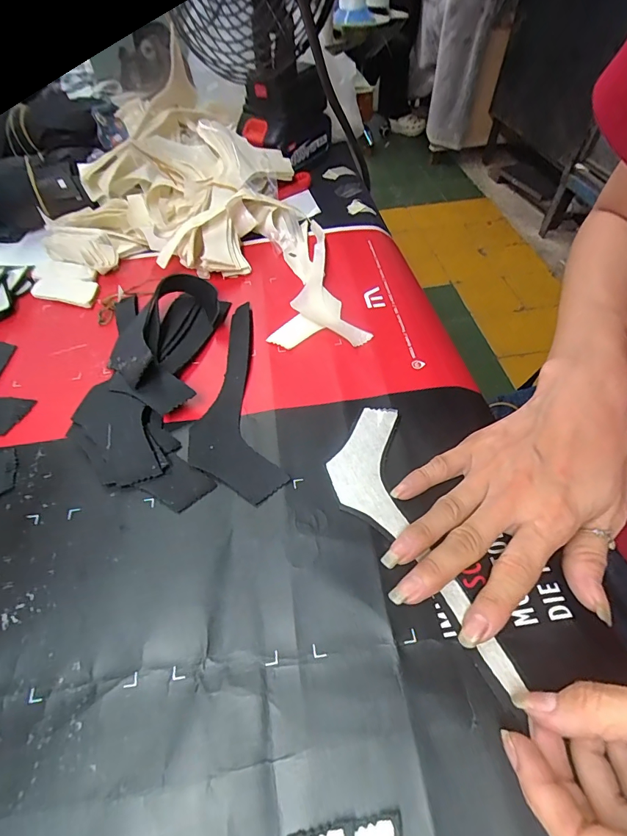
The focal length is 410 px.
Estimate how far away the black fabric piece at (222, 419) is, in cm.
30.9
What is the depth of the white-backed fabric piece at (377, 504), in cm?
24.1
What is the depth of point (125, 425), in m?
0.280
